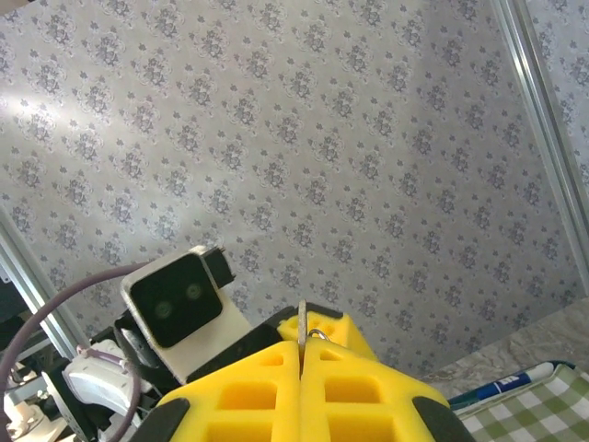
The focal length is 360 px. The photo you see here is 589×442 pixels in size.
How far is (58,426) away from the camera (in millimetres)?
1156

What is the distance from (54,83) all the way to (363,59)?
56.0cm

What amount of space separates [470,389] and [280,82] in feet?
2.143

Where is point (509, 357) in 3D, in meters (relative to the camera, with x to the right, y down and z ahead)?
(0.397, 0.253, 0.661)

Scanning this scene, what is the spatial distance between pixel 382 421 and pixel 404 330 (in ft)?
2.491

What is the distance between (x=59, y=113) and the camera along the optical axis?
2.097 feet

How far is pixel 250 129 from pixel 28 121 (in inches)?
15.56

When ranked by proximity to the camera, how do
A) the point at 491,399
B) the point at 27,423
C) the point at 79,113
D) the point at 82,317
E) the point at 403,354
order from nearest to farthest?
1. the point at 491,399
2. the point at 79,113
3. the point at 82,317
4. the point at 403,354
5. the point at 27,423

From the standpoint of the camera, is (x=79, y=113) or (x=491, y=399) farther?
(x=79, y=113)

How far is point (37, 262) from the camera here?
0.675 meters

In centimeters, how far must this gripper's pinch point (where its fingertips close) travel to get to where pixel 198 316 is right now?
12.8

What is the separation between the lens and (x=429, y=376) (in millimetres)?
708

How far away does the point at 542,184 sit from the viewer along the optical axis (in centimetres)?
73.7

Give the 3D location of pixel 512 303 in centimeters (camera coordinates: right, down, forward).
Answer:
(46.9, 17.8, 77.2)

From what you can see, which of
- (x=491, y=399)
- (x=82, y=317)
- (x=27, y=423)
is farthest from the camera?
(x=27, y=423)

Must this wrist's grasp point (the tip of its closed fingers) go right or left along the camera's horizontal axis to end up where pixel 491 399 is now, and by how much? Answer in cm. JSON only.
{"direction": "right", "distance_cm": 32.0}

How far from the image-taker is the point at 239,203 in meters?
0.690

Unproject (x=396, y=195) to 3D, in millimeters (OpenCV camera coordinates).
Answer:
(200, -51, 714)

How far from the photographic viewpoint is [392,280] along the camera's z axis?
740 mm

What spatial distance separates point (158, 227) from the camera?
684 millimetres

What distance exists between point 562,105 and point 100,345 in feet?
2.840

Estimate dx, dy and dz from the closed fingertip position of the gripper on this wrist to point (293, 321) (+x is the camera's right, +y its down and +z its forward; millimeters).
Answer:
(-3, 20, 106)

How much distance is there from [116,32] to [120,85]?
0.292ft

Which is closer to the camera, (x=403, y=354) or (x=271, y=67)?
(x=271, y=67)

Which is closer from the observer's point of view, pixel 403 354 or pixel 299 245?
pixel 299 245

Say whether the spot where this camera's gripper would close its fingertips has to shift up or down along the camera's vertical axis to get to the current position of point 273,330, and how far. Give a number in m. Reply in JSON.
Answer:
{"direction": "down", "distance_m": 0.026}

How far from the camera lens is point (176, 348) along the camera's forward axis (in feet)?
0.662
